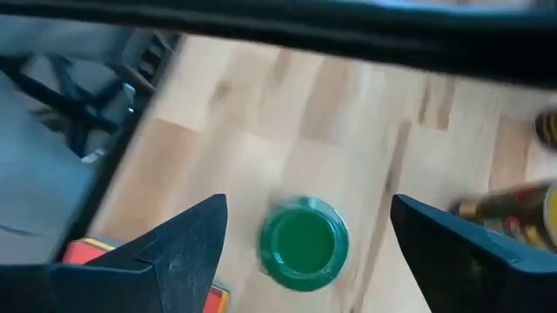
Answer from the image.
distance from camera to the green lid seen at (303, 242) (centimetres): 13.4
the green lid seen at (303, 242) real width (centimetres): 4.3
